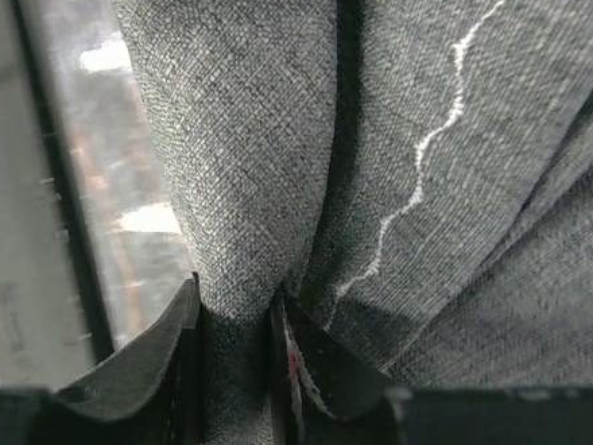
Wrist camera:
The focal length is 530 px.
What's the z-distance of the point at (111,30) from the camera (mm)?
172 mm
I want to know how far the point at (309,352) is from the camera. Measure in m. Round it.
0.09 m
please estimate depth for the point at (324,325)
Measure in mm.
132 mm
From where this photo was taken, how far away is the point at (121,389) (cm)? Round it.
8 cm
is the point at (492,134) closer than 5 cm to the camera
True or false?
false
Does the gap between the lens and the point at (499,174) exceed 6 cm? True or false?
true
